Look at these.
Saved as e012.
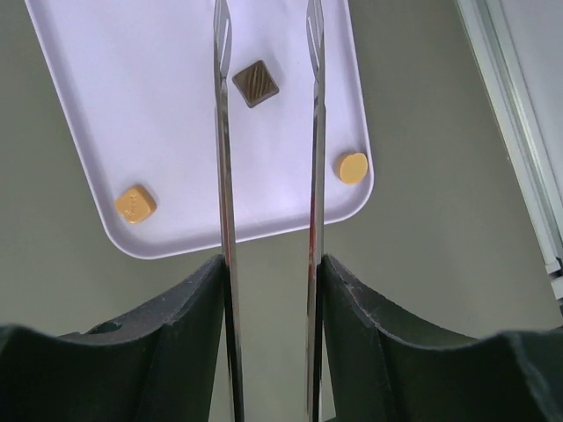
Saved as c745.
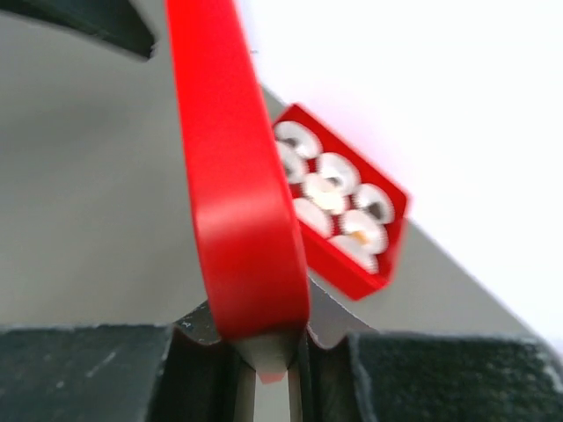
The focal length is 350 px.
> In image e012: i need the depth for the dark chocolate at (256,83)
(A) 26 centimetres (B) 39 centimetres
(A) 26 centimetres
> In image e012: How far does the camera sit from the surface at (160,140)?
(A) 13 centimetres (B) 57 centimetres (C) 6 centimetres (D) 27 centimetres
(D) 27 centimetres
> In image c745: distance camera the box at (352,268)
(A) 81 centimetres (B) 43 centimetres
(B) 43 centimetres
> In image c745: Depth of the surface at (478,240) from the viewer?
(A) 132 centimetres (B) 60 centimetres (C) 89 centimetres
(B) 60 centimetres
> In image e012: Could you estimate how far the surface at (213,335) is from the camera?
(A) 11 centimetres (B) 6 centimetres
(A) 11 centimetres
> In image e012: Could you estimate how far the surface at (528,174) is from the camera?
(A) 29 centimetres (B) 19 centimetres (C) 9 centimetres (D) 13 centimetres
(A) 29 centimetres
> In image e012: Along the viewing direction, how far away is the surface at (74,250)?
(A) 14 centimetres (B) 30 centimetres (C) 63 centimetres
(B) 30 centimetres
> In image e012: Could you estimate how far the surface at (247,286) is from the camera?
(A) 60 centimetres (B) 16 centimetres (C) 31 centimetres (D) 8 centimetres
(C) 31 centimetres
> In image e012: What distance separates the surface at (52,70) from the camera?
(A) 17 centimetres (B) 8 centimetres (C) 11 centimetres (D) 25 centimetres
(D) 25 centimetres
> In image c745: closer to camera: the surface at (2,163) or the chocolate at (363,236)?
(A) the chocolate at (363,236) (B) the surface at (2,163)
(B) the surface at (2,163)
